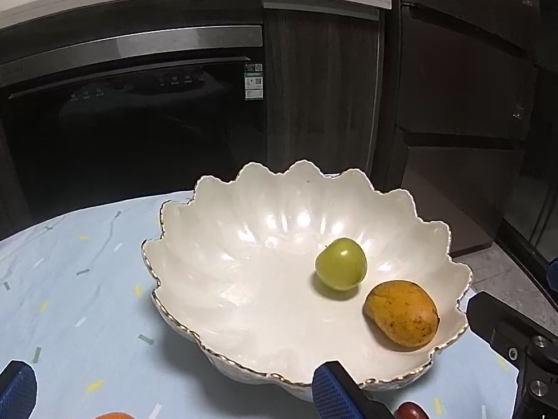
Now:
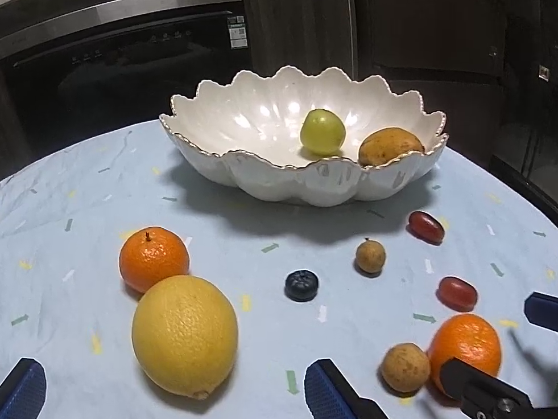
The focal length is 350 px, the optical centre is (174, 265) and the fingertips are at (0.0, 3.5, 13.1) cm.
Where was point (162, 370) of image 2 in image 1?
out of view
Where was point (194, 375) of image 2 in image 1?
out of view
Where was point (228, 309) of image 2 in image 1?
out of view
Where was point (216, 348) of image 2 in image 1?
out of view
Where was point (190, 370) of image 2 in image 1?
out of view
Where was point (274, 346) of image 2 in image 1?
out of view
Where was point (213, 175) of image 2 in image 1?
[193, 345]
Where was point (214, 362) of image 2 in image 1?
out of view
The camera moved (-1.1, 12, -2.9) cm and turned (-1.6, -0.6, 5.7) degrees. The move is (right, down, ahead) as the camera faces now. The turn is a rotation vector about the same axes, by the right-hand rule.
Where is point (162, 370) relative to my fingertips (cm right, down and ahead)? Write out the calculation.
Match in image 1: out of view, so can't triangulate
Depth ≈ 15.3 cm
Right of the camera ≈ -0.5 cm
Down from the camera ≈ 4.8 cm
Offset = (right, down, depth) - fingertips = (-0.5, 4.8, 15.3) - (0.0, 3.5, 13.1) = (-0.5, 1.3, 2.2) cm
Is that point where the fingertips would close? no
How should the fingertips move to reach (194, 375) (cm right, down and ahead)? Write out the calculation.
Match in image 1: out of view, so can't triangulate
Depth ≈ 14.9 cm
Right of the camera ≈ 0.9 cm
Down from the camera ≈ 4.9 cm
Offset = (right, down, depth) - fingertips = (0.9, 4.9, 14.9) - (0.0, 3.5, 13.1) = (0.9, 1.4, 1.8) cm
Is that point where the fingertips would close? no
